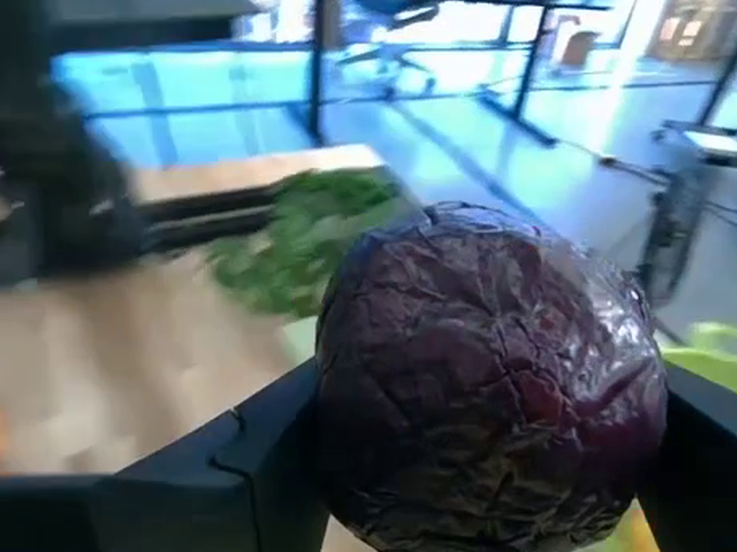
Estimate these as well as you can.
1. How far away does the point at <437, 476> sit from the point where this was shot? Round it. Say it as you would aloud.
Seven centimetres.
2. How far away from the viewer does the point at <569, 355> sit? Round it. Say it as you would aloud.
Seven centimetres.
3. How far away from the viewer does the point at <673, 480> sit? Round it. Say it as you would aloud.
Seven centimetres.
4. the depth at the point at <412, 25>? Round it. Say it as you would aloud.
Three hundred forty-three centimetres.
5. How far from the camera would you say the point at <393, 393> is? Round it. Say it as you would aloud.
Seven centimetres.
